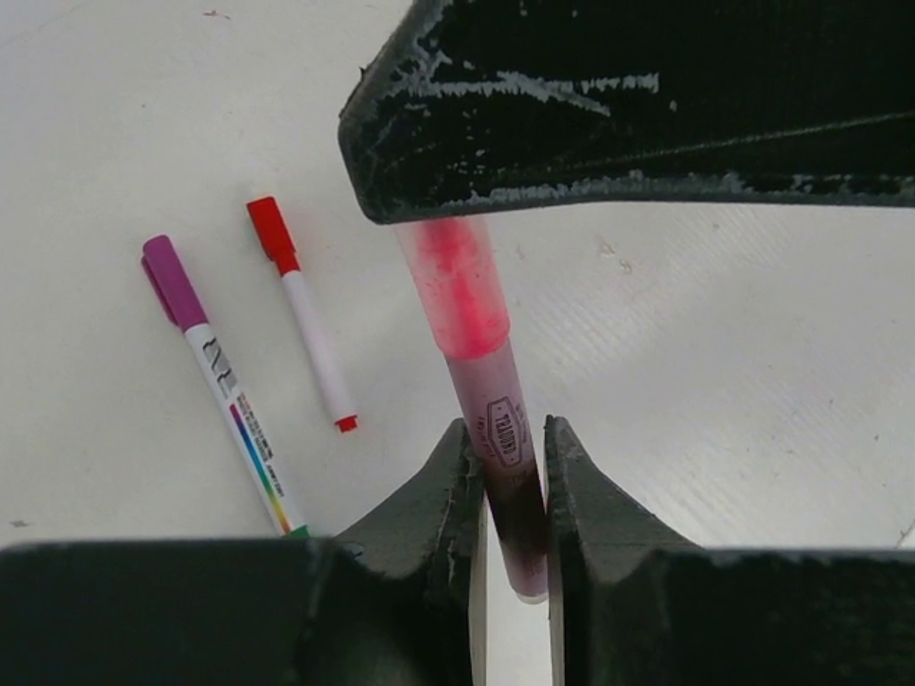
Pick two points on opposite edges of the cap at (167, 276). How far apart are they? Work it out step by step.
Physical size ≈ 4.0 cm
Opposite edges: (150, 241), (192, 327)
Size in the image = √((192 - 150)² + (327 - 241)²) = 96 px
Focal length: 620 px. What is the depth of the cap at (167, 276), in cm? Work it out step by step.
Depth = focal length · physical size / size in the image = 620 · 4.0 / 96 = 25.8 cm
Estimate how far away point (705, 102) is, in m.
0.06
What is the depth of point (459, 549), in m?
0.07
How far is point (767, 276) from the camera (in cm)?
31.5
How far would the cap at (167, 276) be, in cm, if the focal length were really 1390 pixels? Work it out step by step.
Depth = focal length · physical size / size in the image = 1390 · 4.0 / 96 = 57.9 cm
